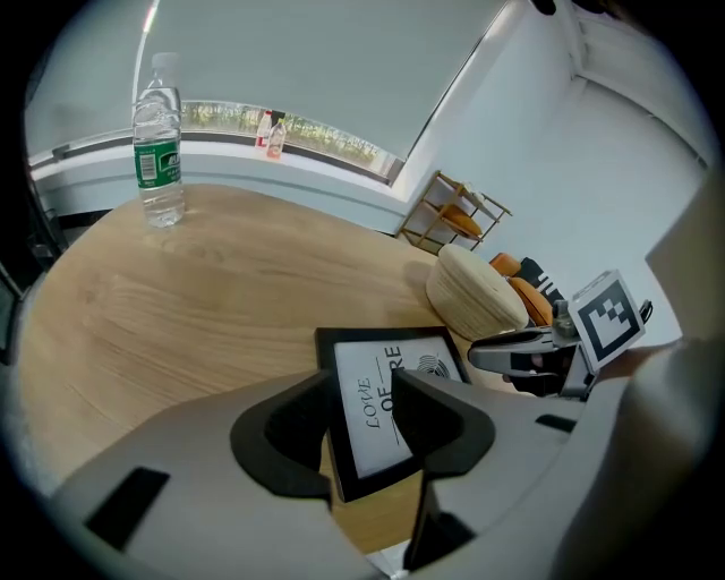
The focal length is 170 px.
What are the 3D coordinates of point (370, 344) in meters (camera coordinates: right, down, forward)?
(0.009, 0.066, 0.191)

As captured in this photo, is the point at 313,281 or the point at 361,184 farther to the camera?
the point at 361,184

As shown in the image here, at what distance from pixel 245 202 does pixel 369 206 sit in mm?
1054

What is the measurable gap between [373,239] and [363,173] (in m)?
1.237

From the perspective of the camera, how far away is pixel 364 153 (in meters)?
1.210

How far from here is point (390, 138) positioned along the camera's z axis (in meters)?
1.013

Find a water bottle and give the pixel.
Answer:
(155, 159)

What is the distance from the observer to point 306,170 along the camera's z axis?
835 mm

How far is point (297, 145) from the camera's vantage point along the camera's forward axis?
0.957 meters

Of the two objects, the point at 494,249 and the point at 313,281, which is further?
the point at 494,249

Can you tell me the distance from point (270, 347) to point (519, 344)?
0.877 feet

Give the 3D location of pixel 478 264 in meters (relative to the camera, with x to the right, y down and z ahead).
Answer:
(0.240, -0.048, 0.315)

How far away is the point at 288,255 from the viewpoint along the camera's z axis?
0.243m

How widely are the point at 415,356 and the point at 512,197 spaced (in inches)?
105.09

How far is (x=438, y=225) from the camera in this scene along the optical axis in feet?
5.344

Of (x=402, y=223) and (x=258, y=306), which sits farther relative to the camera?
(x=402, y=223)

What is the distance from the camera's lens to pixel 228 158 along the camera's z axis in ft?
1.995

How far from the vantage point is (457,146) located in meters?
0.988
